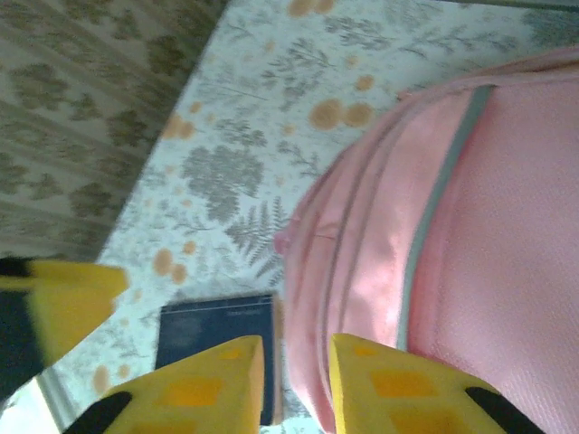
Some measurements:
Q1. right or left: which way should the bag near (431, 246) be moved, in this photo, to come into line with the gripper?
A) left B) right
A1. A) left

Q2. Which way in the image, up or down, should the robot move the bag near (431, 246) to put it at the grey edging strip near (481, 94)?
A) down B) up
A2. B) up

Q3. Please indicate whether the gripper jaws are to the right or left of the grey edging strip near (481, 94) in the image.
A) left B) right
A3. A) left

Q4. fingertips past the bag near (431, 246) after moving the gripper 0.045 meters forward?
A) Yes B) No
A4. B) No

